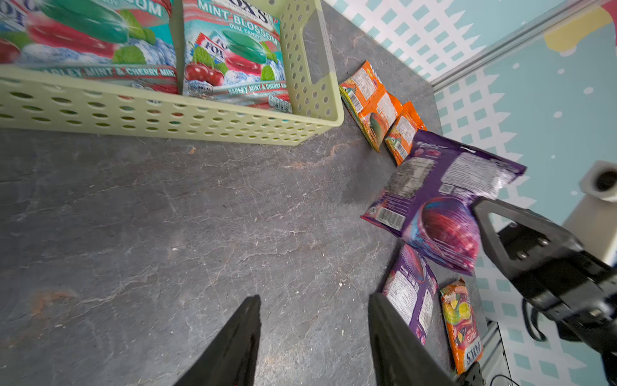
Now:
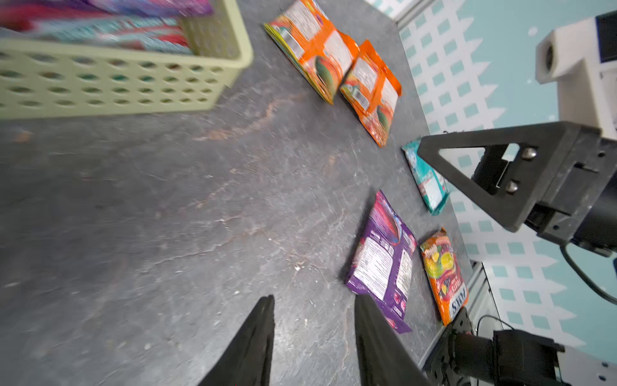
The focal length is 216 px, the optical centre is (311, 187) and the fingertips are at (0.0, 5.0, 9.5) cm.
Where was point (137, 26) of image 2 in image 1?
[268, 88]
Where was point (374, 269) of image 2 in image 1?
[402, 300]
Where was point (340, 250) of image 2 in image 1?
[373, 277]
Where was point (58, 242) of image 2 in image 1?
[200, 226]
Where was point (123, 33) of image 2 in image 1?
[260, 92]
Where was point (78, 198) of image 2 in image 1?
[214, 198]
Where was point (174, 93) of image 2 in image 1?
[283, 135]
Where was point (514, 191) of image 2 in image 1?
[523, 258]
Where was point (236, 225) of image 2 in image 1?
[302, 238]
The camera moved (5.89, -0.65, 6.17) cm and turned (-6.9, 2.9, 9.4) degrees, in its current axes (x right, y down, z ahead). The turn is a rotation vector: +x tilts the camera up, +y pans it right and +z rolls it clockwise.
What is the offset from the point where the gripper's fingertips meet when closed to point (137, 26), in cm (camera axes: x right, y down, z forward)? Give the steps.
Same point in image 1: (268, 88)
Lens distortion: small
With the camera's turn undone = (268, 88) rotated by (6.9, -2.9, -9.4) degrees = (234, 63)
Disparity in x = 234 - 137 = 97 px
Pixels from centre = 234 - 311 = -77 px
Depth = (focal length * move right - pixels from centre * move ahead) / disparity = (216 * 5.89 - (-77) * 6.17) / 97 = (1272.24 - (-475.09)) / 97 = 1747.33 / 97 = 18.0 cm
Right of the camera ~ -14.6 cm
Down from the camera ~ -12.6 cm
Offset = (right, down, depth) - fingertips = (-14.6, -12.6, 18.0) - (0.0, 5.0, 9.5) = (-14.6, -17.6, 8.5) cm
Between the fingers? no
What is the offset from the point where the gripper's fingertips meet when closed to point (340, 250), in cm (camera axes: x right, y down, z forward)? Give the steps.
Same point in image 1: (373, 277)
Lens distortion: small
With the camera's turn undone = (373, 277) rotated by (6.9, -2.9, -9.4) degrees = (370, 237)
Disparity in x = 370 - 340 = 30 px
Pixels from centre = 370 - 311 = 59 px
Depth = (focal length * move right - pixels from centre * move ahead) / disparity = (216 * 5.89 - 59 * 6.17) / 30 = (1272.24 - 364.03) / 30 = 908.21 / 30 = 30.3 cm
Right of the camera ~ 4.1 cm
Down from the camera ~ 8.2 cm
Offset = (right, down, depth) - fingertips = (4.1, 8.2, 30.3) - (0.0, 5.0, 9.5) = (4.1, 3.2, 20.8) cm
Between the fingers? no
